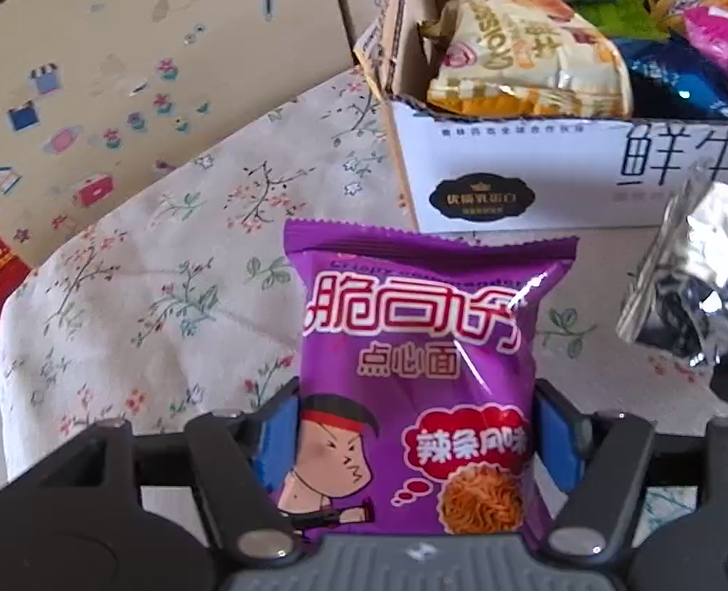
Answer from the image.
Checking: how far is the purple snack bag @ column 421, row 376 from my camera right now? 0.131 m
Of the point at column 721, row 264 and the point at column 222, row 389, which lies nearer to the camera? the point at column 721, row 264
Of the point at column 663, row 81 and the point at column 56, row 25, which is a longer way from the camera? the point at column 56, row 25
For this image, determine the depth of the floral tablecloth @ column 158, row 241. 0.279 m
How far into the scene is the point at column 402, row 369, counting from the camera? 0.133 m
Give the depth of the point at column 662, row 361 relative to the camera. 0.178 m
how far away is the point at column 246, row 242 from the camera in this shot 0.261 m
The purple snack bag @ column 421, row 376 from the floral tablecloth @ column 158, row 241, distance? 0.203 m
